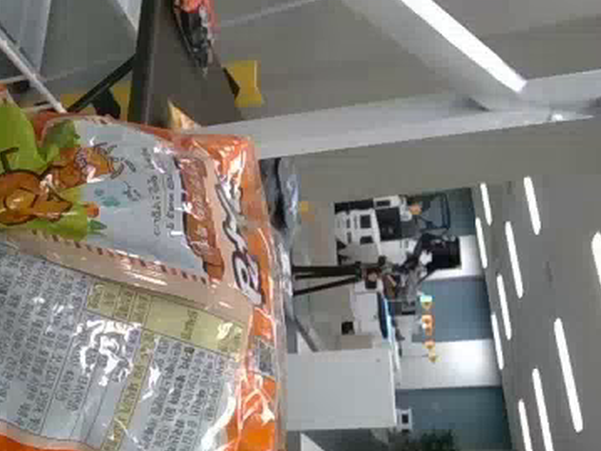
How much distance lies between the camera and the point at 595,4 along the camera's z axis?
170.7cm

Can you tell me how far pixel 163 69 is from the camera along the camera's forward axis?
1.246 m

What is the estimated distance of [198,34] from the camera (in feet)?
4.674

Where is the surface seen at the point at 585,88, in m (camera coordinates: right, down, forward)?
(0.122, -0.060, 0.303)

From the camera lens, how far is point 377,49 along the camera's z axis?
73.65 inches

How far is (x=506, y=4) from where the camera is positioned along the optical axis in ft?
5.807

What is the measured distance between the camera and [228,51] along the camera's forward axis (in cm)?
194.9

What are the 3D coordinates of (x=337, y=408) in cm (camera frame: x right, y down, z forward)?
(24.8, 129.2, 472.9)

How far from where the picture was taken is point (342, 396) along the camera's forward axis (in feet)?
15.558

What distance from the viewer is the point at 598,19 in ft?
5.542

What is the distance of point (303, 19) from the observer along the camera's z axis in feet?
6.210
